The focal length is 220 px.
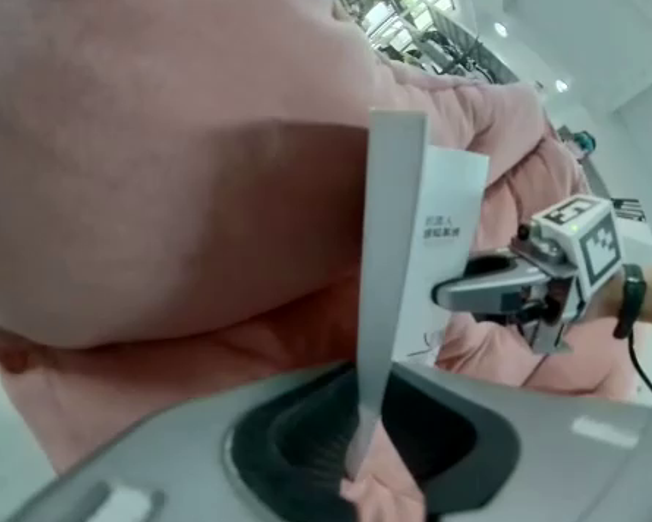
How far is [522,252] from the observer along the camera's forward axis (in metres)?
0.17

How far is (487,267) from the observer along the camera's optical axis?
20.6 centimetres

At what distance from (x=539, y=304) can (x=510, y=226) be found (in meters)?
0.23

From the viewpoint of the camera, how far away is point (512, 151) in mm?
272

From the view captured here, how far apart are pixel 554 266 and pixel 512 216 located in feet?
0.76

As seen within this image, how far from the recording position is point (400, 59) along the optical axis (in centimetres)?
177.7

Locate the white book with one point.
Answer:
[396,235]

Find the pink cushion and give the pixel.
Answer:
[148,147]

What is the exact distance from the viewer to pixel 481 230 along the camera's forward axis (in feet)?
1.03

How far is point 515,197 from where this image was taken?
1.014 ft

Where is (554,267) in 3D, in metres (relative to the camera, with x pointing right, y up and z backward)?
(0.201, -0.008, -0.135)

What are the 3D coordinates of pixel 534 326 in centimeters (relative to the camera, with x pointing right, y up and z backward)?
(19.7, -6.6, -15.3)

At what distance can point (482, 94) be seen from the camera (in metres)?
0.22

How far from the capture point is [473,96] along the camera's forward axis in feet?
0.69

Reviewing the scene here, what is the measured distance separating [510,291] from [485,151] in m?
0.24
